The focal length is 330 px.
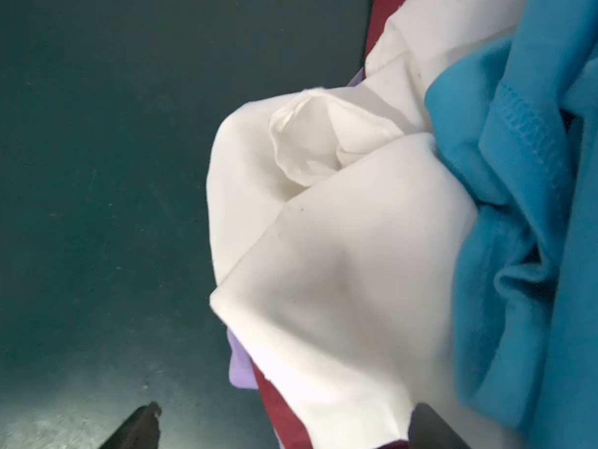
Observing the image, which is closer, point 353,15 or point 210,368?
point 210,368

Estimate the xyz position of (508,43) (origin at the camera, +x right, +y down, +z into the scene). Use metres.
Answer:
(0.075, -0.061, 0.130)

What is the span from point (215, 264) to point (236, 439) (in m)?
0.121

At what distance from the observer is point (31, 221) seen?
0.665 feet

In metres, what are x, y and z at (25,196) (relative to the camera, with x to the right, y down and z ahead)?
(-0.184, -0.017, 0.204)

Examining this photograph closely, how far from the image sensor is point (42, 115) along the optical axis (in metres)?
0.211

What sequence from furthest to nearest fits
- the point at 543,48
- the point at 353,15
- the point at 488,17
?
the point at 353,15
the point at 488,17
the point at 543,48

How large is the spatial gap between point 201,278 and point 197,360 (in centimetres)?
5.0

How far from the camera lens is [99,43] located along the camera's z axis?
0.729ft

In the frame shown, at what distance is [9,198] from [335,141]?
215 millimetres

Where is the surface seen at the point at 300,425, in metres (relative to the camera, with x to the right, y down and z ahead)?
(0.000, 0.087, 0.149)

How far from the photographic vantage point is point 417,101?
157mm

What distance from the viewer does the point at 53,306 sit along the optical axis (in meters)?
0.199

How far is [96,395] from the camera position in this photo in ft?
0.645

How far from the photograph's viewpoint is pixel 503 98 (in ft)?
0.370

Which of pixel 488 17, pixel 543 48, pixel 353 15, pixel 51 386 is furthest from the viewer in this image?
pixel 353 15

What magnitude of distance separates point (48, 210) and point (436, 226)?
23.2 cm

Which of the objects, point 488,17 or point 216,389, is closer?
point 488,17

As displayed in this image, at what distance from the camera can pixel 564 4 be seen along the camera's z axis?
0.113 metres

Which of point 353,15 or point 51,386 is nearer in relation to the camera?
point 51,386

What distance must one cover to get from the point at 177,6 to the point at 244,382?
24.4 centimetres

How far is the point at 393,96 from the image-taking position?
161 millimetres

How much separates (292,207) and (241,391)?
0.447 feet
